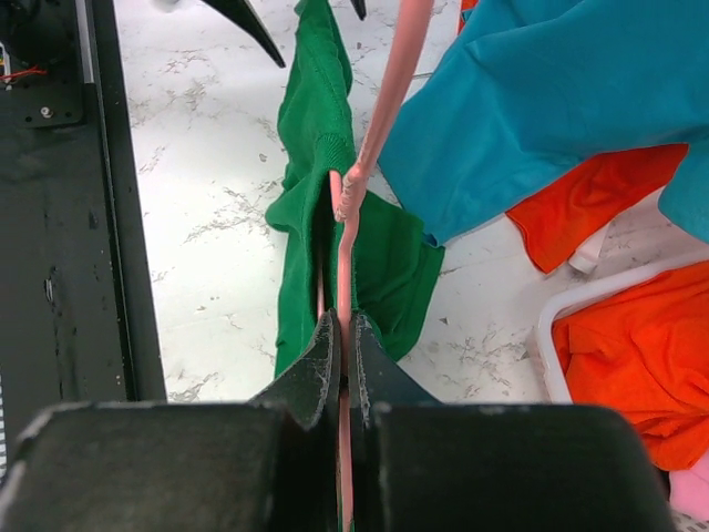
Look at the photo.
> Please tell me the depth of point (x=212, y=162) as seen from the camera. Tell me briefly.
The camera is separated from point (x=212, y=162) by 0.486 m.
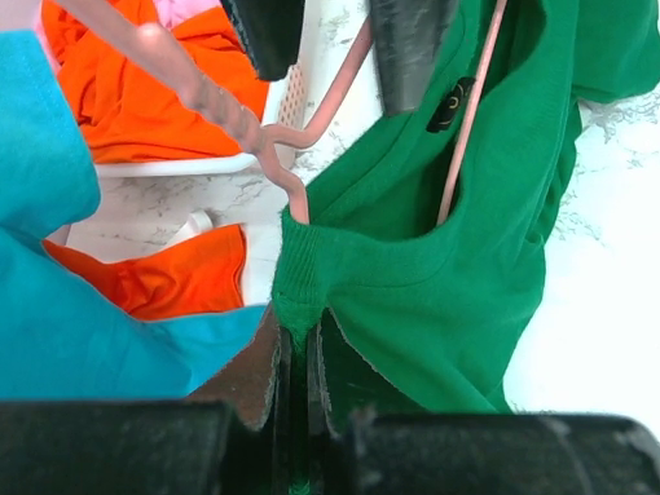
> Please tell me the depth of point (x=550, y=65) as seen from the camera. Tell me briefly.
The camera is separated from point (x=550, y=65) by 0.217 m.
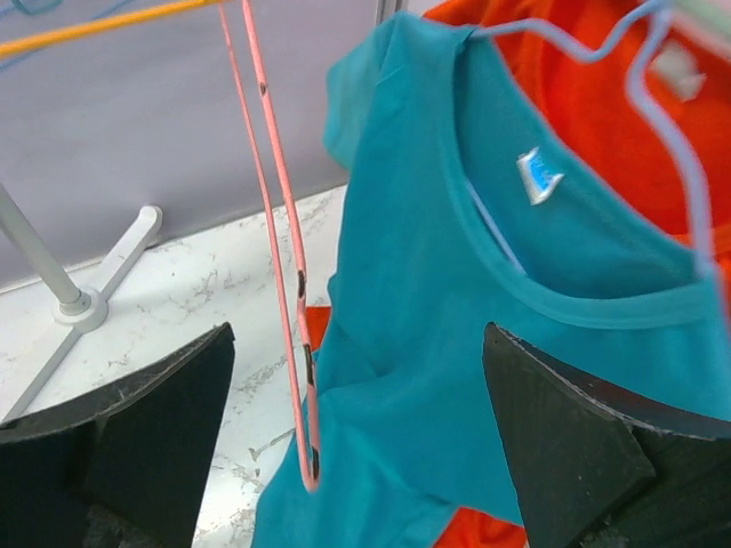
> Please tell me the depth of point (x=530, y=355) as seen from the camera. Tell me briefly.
The camera is separated from point (x=530, y=355) by 0.112 m.
